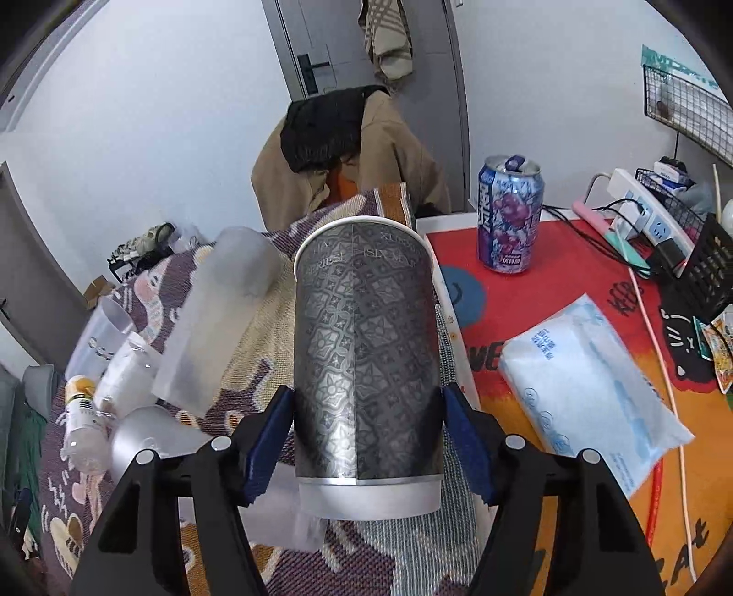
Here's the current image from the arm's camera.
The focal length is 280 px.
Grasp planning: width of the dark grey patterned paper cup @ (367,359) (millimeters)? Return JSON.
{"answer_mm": 59}
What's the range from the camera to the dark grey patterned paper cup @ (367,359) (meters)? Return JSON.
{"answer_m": 0.099}
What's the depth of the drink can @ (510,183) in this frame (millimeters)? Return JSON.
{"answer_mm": 196}
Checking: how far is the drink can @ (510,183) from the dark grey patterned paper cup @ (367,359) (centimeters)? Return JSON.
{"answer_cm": 20.0}
